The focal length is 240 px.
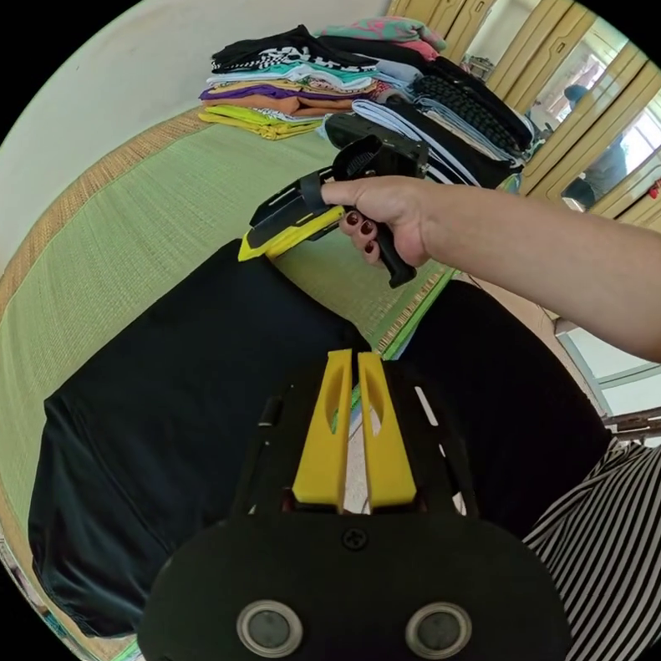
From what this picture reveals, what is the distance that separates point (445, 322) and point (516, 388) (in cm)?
12.9

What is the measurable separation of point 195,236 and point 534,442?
0.537 meters

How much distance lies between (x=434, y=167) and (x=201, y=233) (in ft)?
1.388

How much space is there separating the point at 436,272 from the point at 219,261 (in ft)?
1.036

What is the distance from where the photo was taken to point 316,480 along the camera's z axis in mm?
61

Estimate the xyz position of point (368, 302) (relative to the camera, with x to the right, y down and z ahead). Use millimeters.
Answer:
(51, -39, 318)

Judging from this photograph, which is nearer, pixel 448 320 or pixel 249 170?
pixel 448 320

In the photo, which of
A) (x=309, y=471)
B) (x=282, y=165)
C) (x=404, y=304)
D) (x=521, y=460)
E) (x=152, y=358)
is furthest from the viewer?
(x=282, y=165)

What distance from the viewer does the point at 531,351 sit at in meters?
0.236

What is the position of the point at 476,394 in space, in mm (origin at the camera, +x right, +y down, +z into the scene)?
(181, 76, 249)

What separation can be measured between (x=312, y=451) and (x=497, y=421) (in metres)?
0.260

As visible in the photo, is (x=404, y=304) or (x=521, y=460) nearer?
(x=521, y=460)

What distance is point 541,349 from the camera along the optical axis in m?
0.237

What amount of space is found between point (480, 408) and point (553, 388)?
0.331ft

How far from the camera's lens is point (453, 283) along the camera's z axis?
337 millimetres

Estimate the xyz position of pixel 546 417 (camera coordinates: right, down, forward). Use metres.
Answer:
(0.249, 0.093, 0.186)

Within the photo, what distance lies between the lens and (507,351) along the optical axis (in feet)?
0.811

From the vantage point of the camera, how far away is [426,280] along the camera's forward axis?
337 mm

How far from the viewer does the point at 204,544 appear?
0.127 ft

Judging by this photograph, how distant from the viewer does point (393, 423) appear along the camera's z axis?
7.8 centimetres

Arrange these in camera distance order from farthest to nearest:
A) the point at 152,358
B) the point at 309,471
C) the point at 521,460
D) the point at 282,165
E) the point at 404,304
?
the point at 282,165 > the point at 404,304 > the point at 152,358 > the point at 521,460 > the point at 309,471

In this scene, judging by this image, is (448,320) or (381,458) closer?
(381,458)

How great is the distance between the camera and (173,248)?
31.4 centimetres
